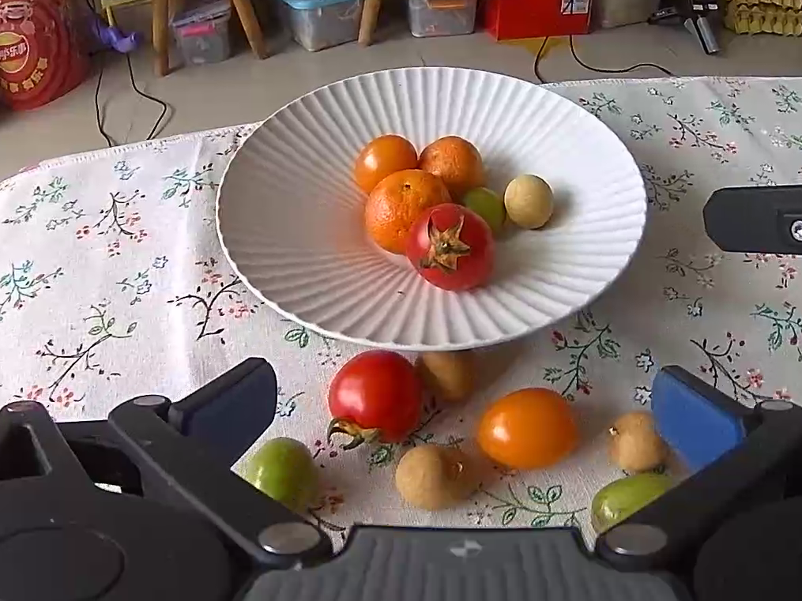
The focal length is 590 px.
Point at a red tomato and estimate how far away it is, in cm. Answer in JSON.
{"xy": [449, 249], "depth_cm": 23.9}
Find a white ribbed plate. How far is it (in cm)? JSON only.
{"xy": [291, 202], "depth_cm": 29.5}
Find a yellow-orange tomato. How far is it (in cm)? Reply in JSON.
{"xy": [528, 427], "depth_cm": 20.9}
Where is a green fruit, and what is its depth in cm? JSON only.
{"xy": [615, 501], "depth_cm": 18.9}
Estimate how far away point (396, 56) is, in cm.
117.8
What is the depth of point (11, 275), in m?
0.276
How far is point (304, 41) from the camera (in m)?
1.178
